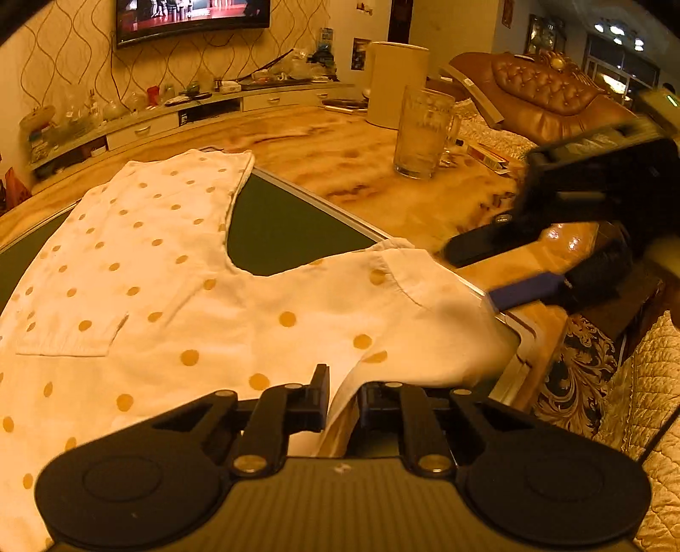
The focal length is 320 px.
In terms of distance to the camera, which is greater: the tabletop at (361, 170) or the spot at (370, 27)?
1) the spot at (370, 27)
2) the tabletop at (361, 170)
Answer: 1)
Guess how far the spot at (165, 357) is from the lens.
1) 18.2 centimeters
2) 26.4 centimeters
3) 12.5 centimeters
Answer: 1)
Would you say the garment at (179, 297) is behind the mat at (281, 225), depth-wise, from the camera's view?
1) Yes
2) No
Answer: 2)
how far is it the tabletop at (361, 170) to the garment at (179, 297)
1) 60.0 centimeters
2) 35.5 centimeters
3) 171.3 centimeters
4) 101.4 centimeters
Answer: 2)
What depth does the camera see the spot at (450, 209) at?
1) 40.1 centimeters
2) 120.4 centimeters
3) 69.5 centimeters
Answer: 1)
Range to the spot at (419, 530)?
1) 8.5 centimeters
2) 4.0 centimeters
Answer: 2)
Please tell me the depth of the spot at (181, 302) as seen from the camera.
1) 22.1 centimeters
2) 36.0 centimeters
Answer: 1)
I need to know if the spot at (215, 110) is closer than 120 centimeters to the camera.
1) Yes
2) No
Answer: 2)
